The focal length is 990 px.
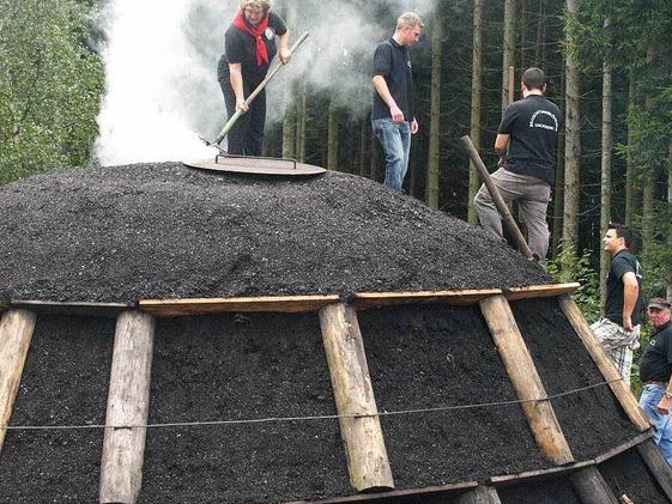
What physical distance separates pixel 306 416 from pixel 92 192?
2.57 m

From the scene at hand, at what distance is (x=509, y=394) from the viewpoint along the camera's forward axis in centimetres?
675

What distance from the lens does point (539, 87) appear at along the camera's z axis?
900 centimetres

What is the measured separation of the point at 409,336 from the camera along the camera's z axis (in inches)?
261

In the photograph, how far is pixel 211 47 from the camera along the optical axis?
2283 centimetres

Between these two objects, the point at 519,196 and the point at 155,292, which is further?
the point at 519,196

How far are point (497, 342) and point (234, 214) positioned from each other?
2.05 meters

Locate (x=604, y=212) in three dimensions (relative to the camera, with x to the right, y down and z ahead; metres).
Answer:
(6.31, -0.93, 23.39)

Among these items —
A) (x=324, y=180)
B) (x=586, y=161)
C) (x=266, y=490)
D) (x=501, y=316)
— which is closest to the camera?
(x=266, y=490)

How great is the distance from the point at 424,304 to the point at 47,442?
2601 mm

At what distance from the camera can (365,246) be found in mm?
6996

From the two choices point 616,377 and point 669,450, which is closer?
point 616,377

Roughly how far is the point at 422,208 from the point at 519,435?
7.75ft

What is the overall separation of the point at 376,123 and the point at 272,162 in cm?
157

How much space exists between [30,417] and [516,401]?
3087 mm

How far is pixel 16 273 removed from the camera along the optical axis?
6.36 metres

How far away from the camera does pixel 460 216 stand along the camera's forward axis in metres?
35.7

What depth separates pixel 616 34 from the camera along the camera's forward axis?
18.1 meters

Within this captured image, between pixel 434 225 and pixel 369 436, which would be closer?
pixel 369 436

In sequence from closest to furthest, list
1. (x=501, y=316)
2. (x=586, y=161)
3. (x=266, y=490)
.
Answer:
(x=266, y=490) < (x=501, y=316) < (x=586, y=161)

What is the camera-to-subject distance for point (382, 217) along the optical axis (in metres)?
7.66

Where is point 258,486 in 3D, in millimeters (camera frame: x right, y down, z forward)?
(-443, 1335, 5652)

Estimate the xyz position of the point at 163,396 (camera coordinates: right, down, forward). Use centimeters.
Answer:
(-103, 87, 594)
